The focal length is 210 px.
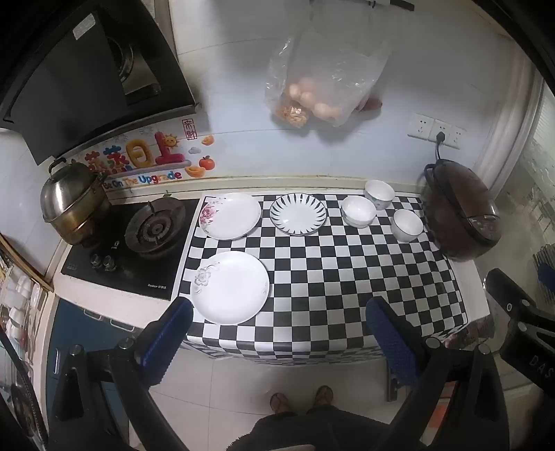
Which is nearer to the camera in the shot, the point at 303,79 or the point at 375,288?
the point at 303,79

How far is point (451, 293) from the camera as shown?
1.618 ft

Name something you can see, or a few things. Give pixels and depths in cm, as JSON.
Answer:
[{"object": "gas hob", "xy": [152, 230], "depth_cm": 63.9}, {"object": "checkered countertop", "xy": [329, 277], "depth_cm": 55.5}, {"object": "pink-flowered plate", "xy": [230, 215], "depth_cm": 69.9}, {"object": "grey flower", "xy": [202, 276], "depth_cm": 54.3}, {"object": "black-striped plate", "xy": [299, 214], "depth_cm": 69.3}, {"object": "brown rice cooker", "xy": [458, 222], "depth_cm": 45.3}]

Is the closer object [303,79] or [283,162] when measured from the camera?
[303,79]

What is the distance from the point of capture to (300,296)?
525 mm

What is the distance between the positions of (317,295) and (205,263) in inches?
12.23

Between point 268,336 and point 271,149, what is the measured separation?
558mm

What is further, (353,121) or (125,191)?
(125,191)

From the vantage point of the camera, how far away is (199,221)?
671 millimetres

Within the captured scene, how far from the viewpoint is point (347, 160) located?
687 millimetres

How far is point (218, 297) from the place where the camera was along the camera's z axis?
52.0 cm

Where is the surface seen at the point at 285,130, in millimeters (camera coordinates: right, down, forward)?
(14, -322, 610)

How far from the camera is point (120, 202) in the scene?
78.9 centimetres

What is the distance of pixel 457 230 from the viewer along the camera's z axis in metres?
0.47

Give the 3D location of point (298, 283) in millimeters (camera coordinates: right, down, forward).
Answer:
(43, 125, 548)

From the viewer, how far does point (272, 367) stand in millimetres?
1065

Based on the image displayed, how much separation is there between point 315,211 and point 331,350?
42.9cm

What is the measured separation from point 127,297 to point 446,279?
991 mm
